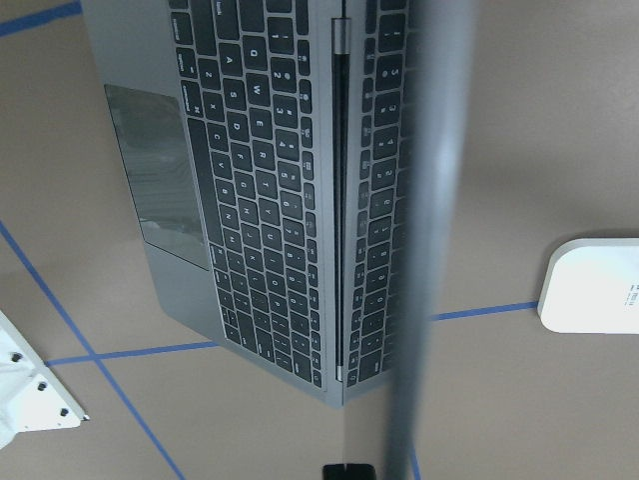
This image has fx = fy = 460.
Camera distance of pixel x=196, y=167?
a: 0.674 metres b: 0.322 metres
b: 0.322 metres
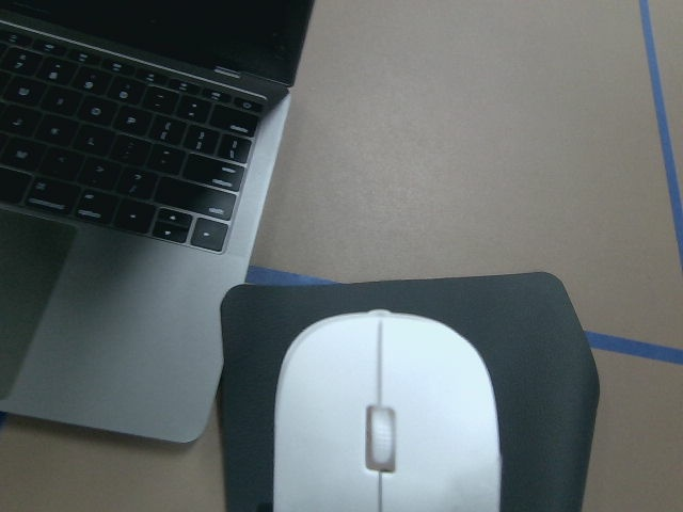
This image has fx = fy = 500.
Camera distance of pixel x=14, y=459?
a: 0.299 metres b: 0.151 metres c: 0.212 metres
c: 0.212 metres
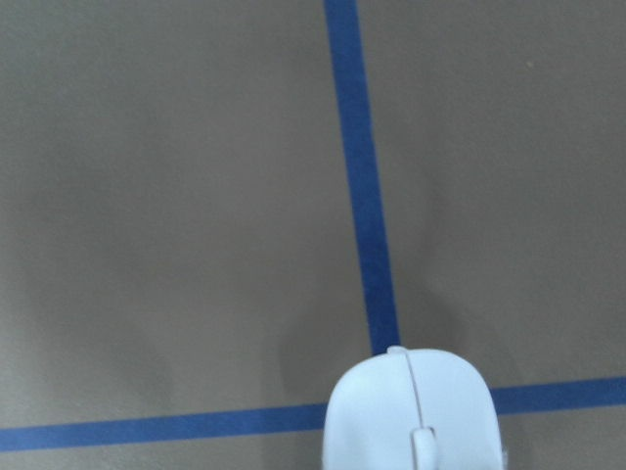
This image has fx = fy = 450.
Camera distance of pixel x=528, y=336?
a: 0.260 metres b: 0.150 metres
b: 0.150 metres
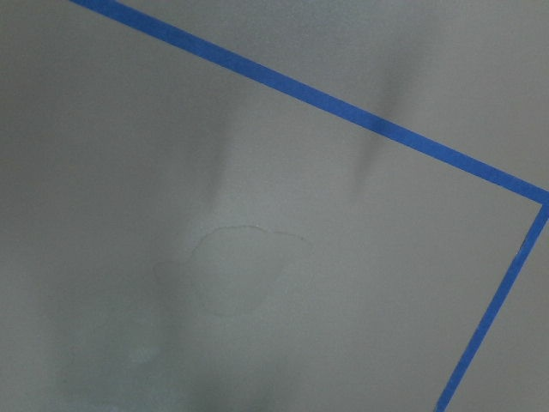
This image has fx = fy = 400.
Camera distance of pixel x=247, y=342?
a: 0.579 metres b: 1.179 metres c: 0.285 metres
c: 0.285 metres
